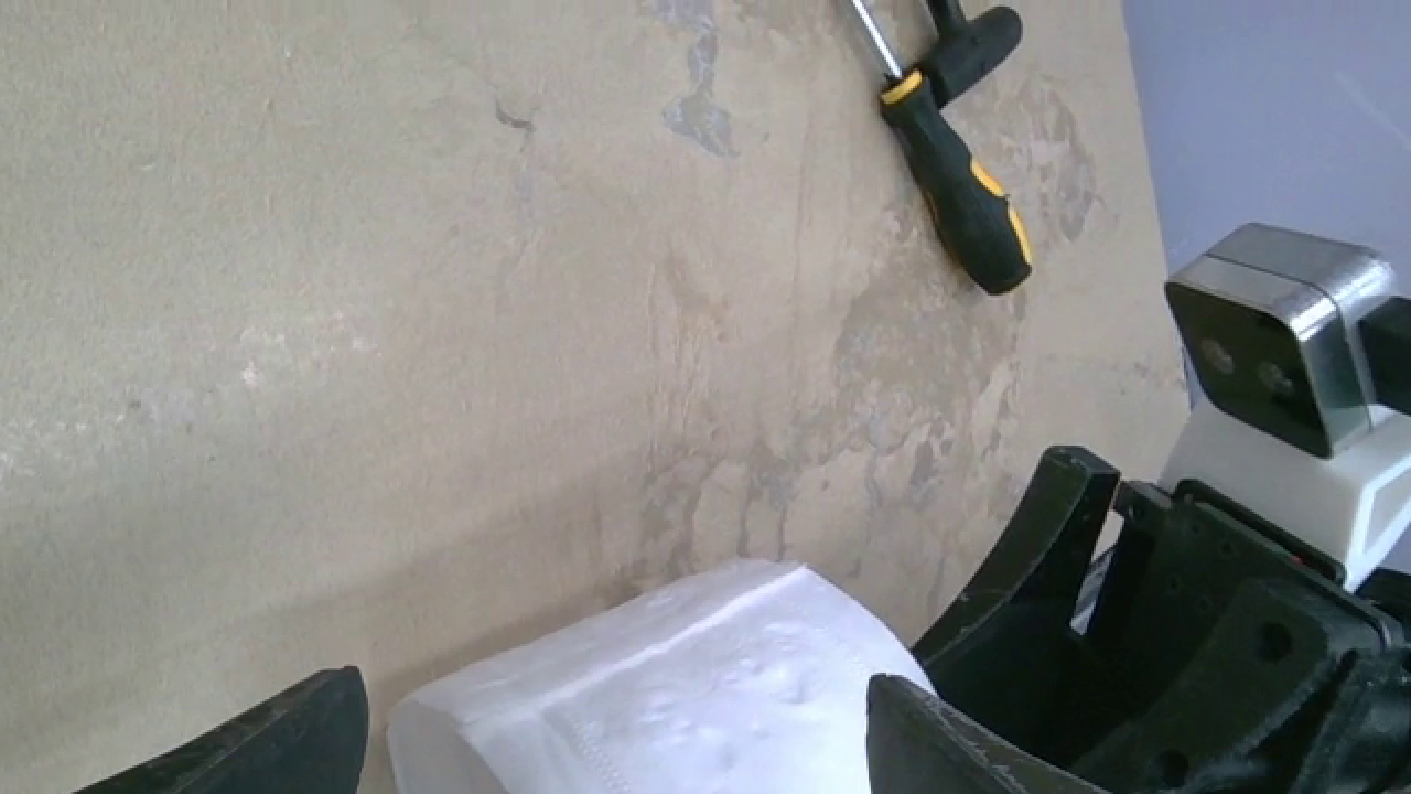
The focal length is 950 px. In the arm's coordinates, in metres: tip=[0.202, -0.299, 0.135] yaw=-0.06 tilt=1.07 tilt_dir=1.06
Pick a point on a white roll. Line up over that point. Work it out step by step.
White roll: at (631, 762)
Spot straight below the gripper: (327, 653)
Gap right in the image ≈ 0.030 m
Gap up in the image ≈ -0.018 m
Image right, in the arm's axes = (cos(yaw), sin(yaw)) = (cos(-0.06), sin(-0.06)) = (0.998, -0.060)
Image up, in the arm's axes = (-sin(yaw), cos(yaw)) = (0.060, 0.998)
Move = gap right × image right + gap up × image up = 0.030 × (0.998, -0.060) + (-0.018) × (0.060, 0.998) = (0.029, -0.020) m
New position = tip + move = (0.202, -0.299) + (0.029, -0.020) = (0.231, -0.319) m
Length of the move = √(0.029² + (-0.020)²) = 0.035 m
Lined up before moving (within 0.02 m)? 0.035 ≥ 0.02, so no
